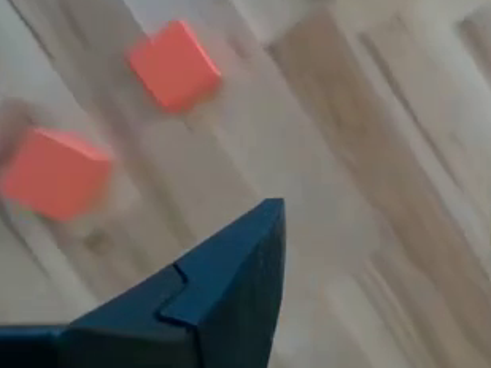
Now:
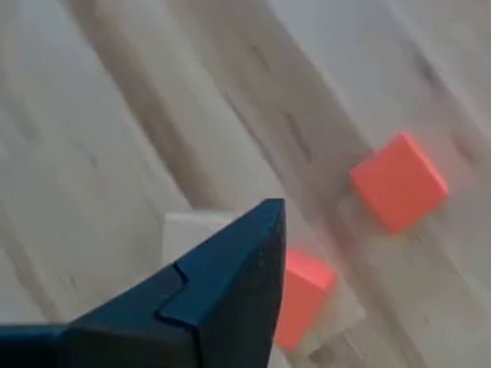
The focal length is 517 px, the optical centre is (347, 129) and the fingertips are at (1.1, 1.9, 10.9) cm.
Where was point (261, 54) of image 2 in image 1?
out of view
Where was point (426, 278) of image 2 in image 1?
[201, 161]
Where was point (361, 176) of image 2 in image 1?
[138, 63]
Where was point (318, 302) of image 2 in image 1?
[94, 187]
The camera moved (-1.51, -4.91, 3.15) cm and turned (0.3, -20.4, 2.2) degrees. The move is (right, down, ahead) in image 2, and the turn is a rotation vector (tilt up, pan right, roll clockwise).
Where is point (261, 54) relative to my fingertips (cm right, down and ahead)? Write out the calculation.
Match in image 1: out of view, so can't triangulate
Depth by eye ≈ 24.7 cm
Right of the camera = (x − centre x) × depth / focal length = (261 − 347) × 24.7 / 517 = -4.1 cm
Down from the camera = (y − centre y) × depth / focal length = (54 − 129) × 24.7 / 517 = -3.6 cm
From the fingertips = (right, down, depth) − fingertips = (-4.1, -3.6, 24.7) − (1.1, 1.9, 10.9) = (-5.2, -5.5, 13.8) cm
Is that point where the fingertips would close? no
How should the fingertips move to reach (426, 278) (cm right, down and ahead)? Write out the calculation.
Match in image 1: (201, 161)
Lens distortion: small
With the camera's turn undone = (201, 161) rotated by (-0.3, 20.4, -2.2) degrees = (390, 165)
Disparity in y = 165 − 278 = -113 px
Pixels from centre = 165 − 129 = 36 px
Depth = (focal length × move down − pixels from centre × move ahead) / disparity = (517 × (-4.91) − 36 × 3.15) / (-113) = (-2538.47 − 113.4) / (-113) = -2651.87 / (-113) = 23.5 cm
Right of the camera = (x − centre x) × depth / focal length = (426 − 347) × 23.5 / 517 = 3.6 cm
Down from the camera = (y − centre y) × depth / focal length = (278 − 129) × 23.5 / 517 = 6.8 cm
From the fingertips = (right, down, depth) − fingertips = (3.6, 6.8, 23.5) − (1.1, 1.9, 10.9) = (2.5, 4.9, 12.6) cm
Is that point where the fingertips would close? no
